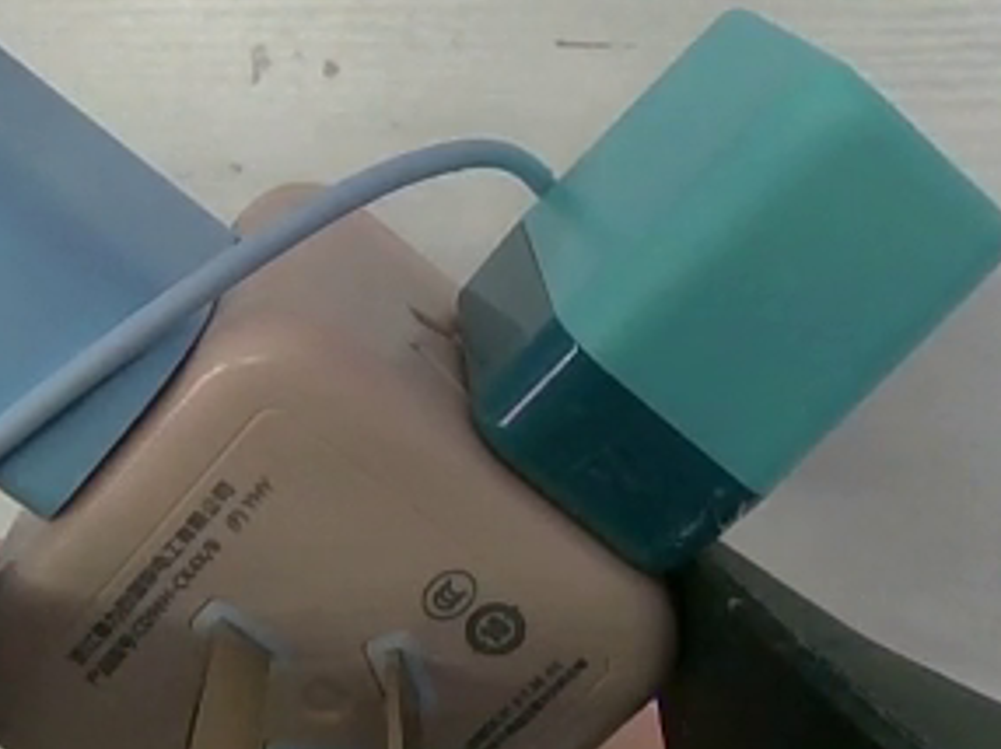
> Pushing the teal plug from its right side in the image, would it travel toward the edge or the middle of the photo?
The middle.
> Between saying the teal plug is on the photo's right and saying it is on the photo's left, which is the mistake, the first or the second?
The second.
